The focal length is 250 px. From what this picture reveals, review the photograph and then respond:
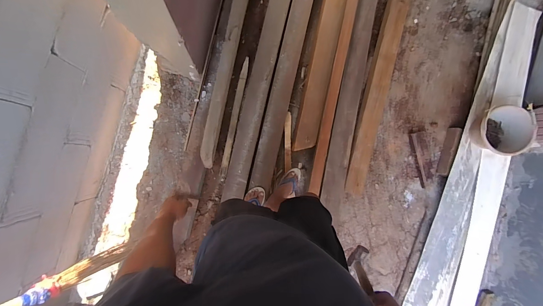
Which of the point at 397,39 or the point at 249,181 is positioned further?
the point at 397,39

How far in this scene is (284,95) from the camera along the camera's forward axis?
1.472 metres

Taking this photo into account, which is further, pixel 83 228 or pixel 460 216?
pixel 460 216

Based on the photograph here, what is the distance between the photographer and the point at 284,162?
1.535 meters

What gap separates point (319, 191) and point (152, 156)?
1004mm

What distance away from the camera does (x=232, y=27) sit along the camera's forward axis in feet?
4.169

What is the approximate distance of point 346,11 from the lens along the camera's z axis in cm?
147.7

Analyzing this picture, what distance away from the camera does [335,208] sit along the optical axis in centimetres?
147.9

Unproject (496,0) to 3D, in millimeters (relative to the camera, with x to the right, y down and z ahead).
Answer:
(1688, -1144, 1886)

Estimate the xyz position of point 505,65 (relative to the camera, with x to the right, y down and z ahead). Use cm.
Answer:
(158.7, -59.2, 170.2)

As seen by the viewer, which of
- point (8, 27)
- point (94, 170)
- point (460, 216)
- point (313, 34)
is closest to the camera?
point (8, 27)

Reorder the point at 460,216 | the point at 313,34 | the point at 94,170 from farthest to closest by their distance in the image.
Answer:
the point at 460,216 → the point at 313,34 → the point at 94,170

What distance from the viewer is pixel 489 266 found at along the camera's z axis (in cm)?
191.8

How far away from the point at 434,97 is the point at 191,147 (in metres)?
1.735

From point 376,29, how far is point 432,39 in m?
0.478

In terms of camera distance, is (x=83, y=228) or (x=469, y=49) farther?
(x=469, y=49)

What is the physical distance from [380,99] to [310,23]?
0.654 meters

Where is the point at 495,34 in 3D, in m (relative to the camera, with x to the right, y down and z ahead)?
(1.552, -0.819, 1.742)

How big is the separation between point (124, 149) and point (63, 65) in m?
0.640

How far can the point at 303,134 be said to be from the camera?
1.501 meters

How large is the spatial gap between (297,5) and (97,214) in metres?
1.706

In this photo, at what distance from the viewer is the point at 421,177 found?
1.776m

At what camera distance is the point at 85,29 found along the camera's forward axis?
3.282 ft
